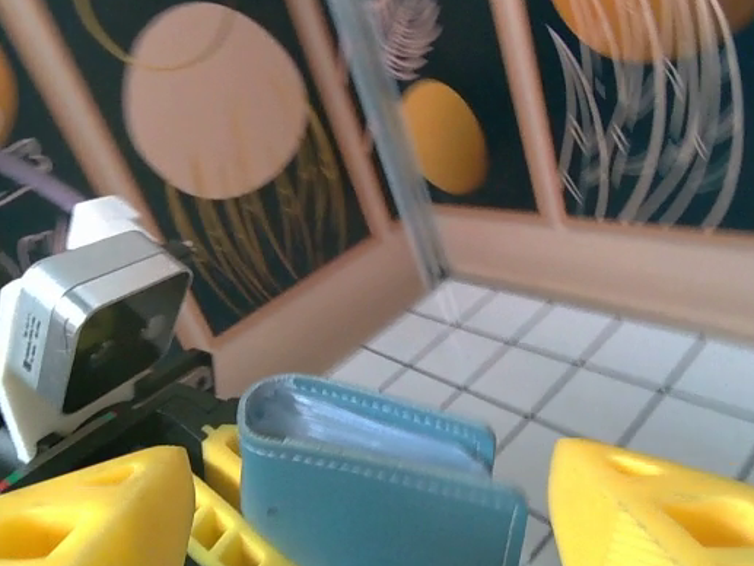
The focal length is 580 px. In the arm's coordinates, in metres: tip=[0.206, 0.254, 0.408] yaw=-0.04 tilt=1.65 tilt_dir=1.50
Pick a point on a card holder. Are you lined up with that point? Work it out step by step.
Card holder: at (366, 485)
Where the gripper would land if lowered straight down: below the picture
Offset right in the picture: about -0.009 m
Offset up in the picture: about 0.033 m
Picture right, in the arm's axes = (cos(yaw), sin(yaw)) = (cos(-0.04), sin(-0.04)) = (0.999, -0.040)
Picture up, in the arm's axes = (-sin(yaw), cos(yaw)) = (0.040, 0.999)
Move = offset right * picture right + offset up * picture up = -0.009 * (0.999, -0.040) + 0.033 * (0.040, 0.999) = (-0.008, 0.033) m
Goal = tip + move = (0.206, 0.254) + (-0.008, 0.033) = (0.198, 0.287) m
Distance to move = sqrt((-0.008)^2 + 0.033^2) = 0.034 m
Lined up (within 0.02 m)? 0.034 >= 0.02, so no
